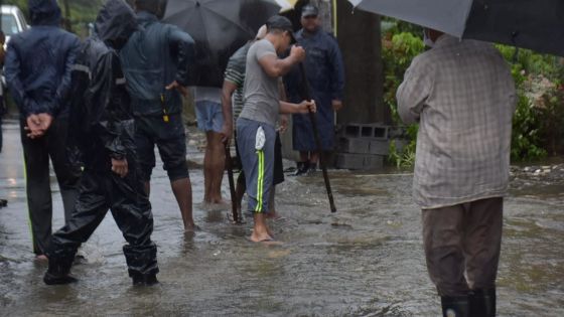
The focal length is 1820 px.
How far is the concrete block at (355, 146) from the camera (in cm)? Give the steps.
Endpoints: (337, 144), (369, 145)
Real size ≈ 38.0 cm
Size in the image = √((369 - 337)² + (145 - 144)²) = 32 px
Depth = focal length · real size / size in the image = 1820 · 38.0 / 32 = 2161.2 cm
